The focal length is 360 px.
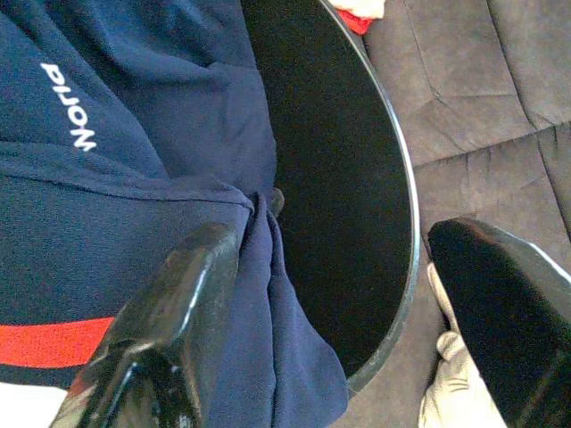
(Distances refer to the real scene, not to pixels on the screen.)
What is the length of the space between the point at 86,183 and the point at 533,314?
11.9cm

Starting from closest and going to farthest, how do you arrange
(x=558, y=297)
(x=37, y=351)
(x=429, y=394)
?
(x=558, y=297) → (x=37, y=351) → (x=429, y=394)

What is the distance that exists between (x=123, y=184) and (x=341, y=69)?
0.258 metres

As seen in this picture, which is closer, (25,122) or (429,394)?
(25,122)

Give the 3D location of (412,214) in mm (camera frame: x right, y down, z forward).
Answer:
(109, 5, 309)

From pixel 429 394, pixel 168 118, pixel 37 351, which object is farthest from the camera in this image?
pixel 429 394

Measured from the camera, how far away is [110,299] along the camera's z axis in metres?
0.111

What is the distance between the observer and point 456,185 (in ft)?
2.935

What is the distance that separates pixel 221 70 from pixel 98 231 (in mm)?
180

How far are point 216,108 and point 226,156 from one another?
3.5 centimetres

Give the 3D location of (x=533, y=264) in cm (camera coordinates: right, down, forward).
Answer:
(4.8, 1.1, 6.9)

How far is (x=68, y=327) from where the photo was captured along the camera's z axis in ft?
0.340

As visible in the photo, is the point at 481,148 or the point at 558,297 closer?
the point at 558,297

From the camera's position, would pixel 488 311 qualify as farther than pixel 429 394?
No

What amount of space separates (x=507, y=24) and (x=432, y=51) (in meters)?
0.172

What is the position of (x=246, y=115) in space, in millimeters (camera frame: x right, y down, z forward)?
(-30, -72, 279)

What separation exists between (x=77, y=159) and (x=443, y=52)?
0.955 metres

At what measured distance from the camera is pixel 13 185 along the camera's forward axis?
0.335ft

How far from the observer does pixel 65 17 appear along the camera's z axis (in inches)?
6.13

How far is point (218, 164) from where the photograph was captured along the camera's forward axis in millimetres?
256

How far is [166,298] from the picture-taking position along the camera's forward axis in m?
0.064

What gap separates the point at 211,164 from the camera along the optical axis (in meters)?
0.252

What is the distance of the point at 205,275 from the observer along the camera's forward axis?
0.071 meters
